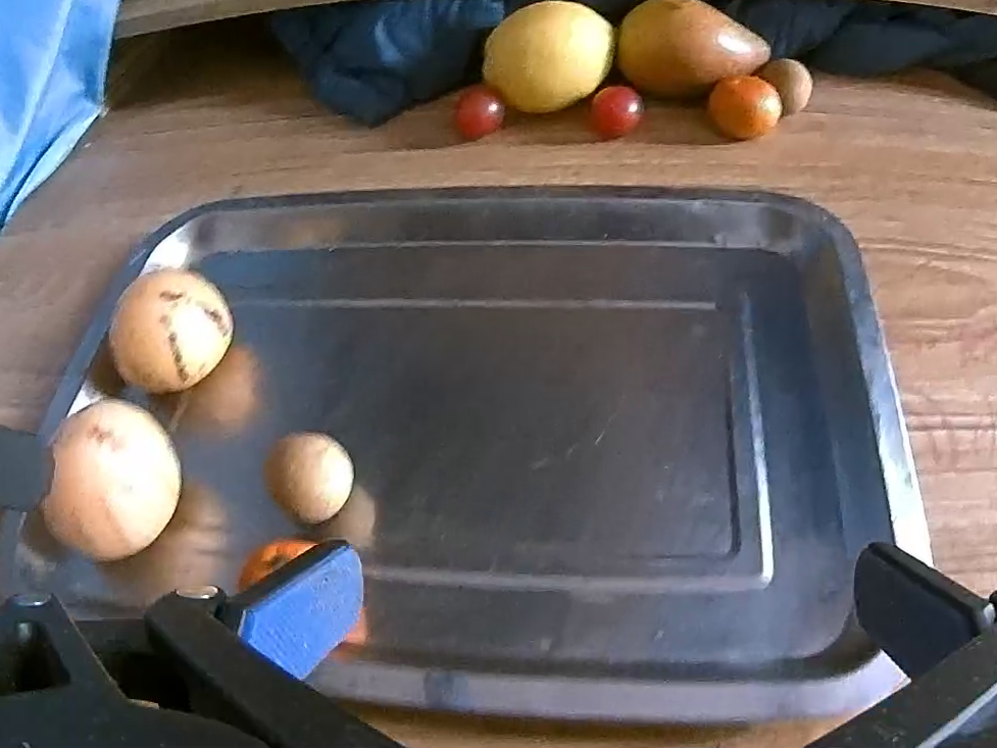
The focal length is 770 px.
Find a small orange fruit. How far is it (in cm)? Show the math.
Location: (743, 106)
Edges: (707, 107), (782, 107)
Size in pixels = 782 - 707 = 75 px
Actual size: about 3.4 cm
Depth = focal length * actual size / size in pixels = 770 * 3.4 / 75 = 34.9 cm
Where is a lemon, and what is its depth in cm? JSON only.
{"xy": [550, 51], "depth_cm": 32.4}
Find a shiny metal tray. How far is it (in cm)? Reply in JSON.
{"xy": [618, 425], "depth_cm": 24.2}
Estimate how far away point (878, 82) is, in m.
0.375
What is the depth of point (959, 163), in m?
0.329
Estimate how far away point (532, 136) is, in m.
0.346
